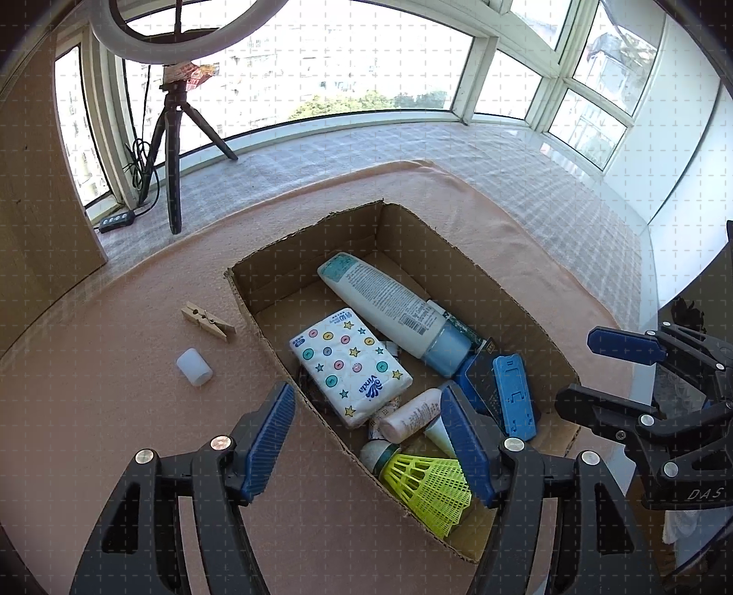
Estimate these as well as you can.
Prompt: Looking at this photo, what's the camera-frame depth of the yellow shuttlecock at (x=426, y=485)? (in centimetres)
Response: That's 13.9 cm.

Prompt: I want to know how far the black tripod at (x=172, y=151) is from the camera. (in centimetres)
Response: Roughly 23.7 cm.

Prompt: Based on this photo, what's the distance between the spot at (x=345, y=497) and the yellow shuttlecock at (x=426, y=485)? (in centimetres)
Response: About 6.7 cm apart.

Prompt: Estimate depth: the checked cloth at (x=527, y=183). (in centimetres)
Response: Its depth is about 52.5 cm.

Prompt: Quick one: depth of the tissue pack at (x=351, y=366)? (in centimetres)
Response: About 18.3 cm from the camera.

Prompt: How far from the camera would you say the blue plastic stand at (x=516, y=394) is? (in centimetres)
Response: The blue plastic stand at (x=516, y=394) sits about 20.4 cm away.

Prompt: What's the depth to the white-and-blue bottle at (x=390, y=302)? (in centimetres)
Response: That's 22.4 cm.

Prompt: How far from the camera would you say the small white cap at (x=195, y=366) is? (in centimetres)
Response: Approximately 19.2 cm.

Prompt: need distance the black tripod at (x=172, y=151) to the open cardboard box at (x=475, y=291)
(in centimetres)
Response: I get 37.3 cm.

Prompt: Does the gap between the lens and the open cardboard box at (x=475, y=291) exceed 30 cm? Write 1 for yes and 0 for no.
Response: 0

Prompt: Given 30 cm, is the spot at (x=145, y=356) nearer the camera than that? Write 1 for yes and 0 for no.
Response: 1

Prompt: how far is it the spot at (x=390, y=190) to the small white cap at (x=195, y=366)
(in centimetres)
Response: About 33.5 cm apart.

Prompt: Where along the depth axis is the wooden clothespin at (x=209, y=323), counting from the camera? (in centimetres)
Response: Looks like 21.5 cm.

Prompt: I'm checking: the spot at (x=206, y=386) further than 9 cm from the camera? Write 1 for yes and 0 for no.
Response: 1

